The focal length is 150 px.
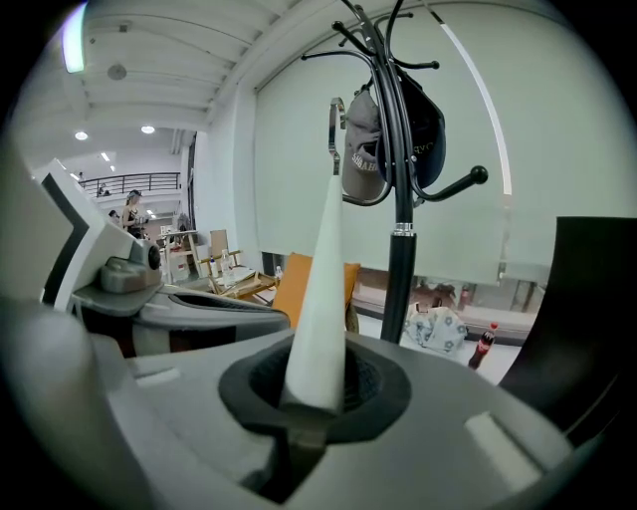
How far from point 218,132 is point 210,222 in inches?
47.62

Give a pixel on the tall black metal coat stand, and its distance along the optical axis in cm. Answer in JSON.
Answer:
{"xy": [400, 290], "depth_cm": 26.0}

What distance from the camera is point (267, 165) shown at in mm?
1185

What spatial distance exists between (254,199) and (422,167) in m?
1.462

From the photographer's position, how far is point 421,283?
0.905m

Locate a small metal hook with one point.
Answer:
(333, 124)

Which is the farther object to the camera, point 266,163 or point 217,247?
point 217,247

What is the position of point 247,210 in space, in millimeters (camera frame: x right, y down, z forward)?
(-693, -415, 1336)

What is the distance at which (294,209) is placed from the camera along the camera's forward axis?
42.59 inches

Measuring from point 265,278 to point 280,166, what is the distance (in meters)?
0.876

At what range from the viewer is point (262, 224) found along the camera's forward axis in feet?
4.445

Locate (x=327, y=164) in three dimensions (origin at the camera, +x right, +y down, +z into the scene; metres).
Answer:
(0.052, -0.547, 0.844)

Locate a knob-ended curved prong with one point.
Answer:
[468, 181]

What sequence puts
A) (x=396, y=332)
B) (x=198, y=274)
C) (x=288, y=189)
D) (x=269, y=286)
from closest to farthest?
(x=396, y=332), (x=269, y=286), (x=288, y=189), (x=198, y=274)

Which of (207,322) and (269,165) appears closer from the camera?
(207,322)

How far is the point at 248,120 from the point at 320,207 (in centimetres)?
132.8

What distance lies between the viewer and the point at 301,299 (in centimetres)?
64.3

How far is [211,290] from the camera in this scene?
75.88 inches

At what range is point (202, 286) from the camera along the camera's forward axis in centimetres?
193.6

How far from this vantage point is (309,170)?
0.939 m
